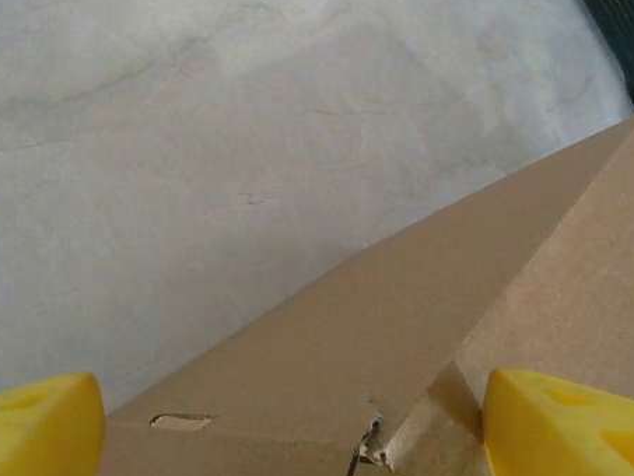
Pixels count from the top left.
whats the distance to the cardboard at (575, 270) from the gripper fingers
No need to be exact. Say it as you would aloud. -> three inches
